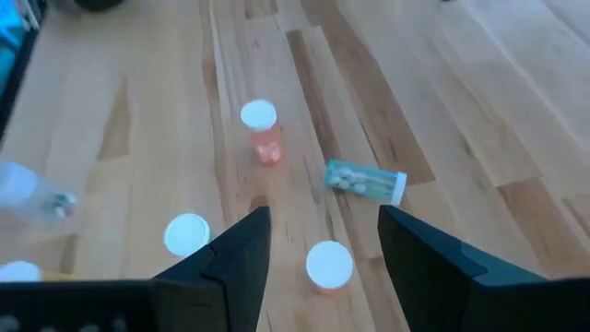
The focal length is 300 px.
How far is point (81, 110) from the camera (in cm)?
32.0
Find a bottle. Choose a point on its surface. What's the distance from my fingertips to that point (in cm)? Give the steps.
Where the fingertips would meet: at (330, 218), depth: about 10.9 cm
Bottle: at (259, 112), depth: about 22.5 cm
Forward = object depth - fingertip depth = 22.5 - 10.9 = 11.6 cm
Right of the fingertips: about -4.3 cm
Down from the fingertips: about -6.0 cm
Straight-line distance = sqrt(forward^2 + right^2 + down^2) = sqrt(11.6^2 + (-4.3)^2 + (-6.0)^2) = 13.7 cm
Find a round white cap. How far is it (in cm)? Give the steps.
Pixel: (328, 264)
Edges: (329, 241), (329, 289)
Apparent size = 289 - 241 = 48 px
Real size: about 2.6 cm
Depth = focal length * real size / apparent size = 300 * 2.6 / 48 = 16.2 cm
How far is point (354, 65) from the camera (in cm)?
32.6
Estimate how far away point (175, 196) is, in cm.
26.2
